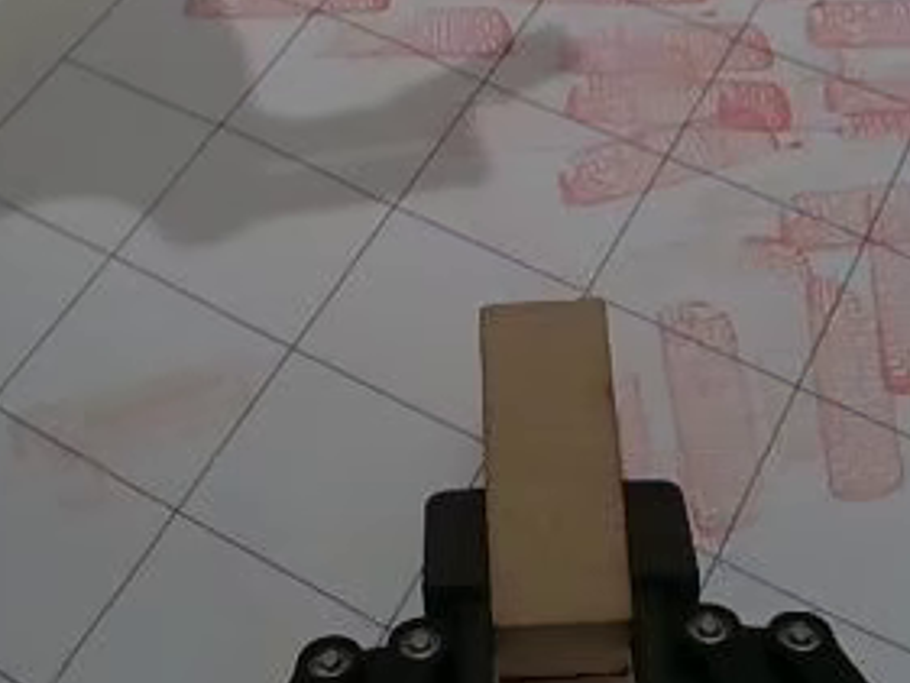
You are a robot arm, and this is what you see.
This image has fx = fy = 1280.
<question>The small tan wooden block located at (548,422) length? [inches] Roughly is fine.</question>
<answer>Approximately 2 in.</answer>
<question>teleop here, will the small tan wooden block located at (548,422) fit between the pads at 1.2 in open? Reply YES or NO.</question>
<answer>YES.</answer>
